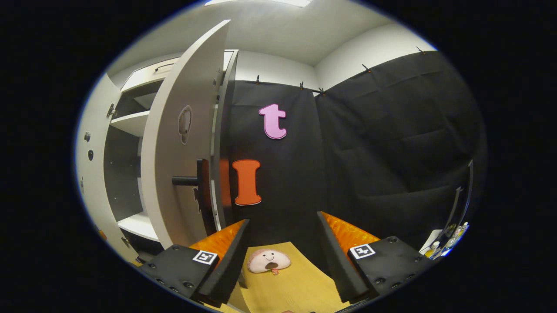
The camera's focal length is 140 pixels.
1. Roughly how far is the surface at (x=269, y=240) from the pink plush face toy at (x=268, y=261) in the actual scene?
~340 mm
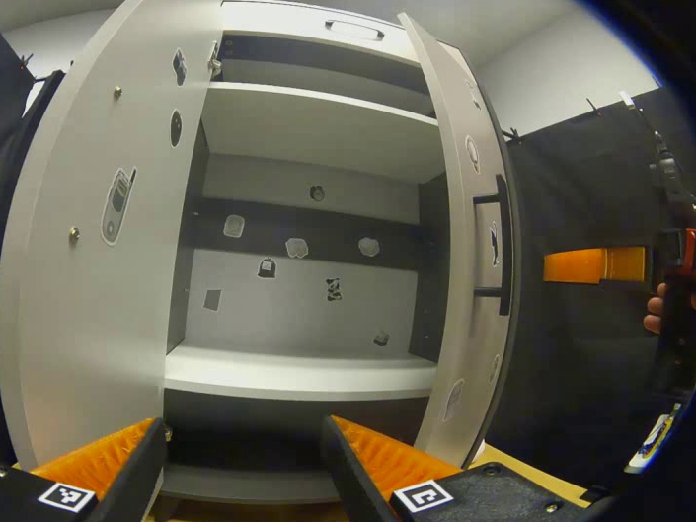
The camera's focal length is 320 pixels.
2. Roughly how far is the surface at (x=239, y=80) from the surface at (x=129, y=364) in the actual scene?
~648 mm
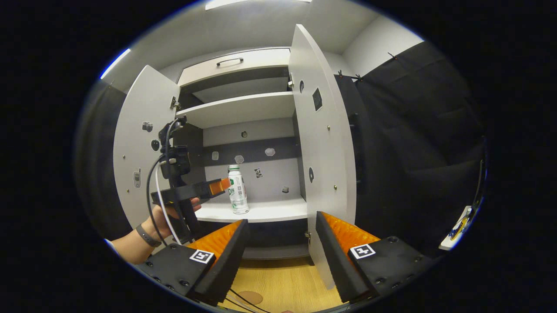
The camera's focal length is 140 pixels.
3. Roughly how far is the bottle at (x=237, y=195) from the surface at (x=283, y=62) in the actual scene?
~606 mm
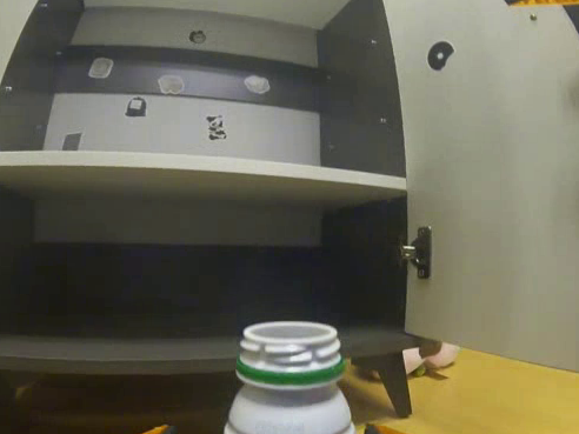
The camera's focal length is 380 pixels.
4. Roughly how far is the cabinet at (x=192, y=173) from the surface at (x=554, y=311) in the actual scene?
~358 mm
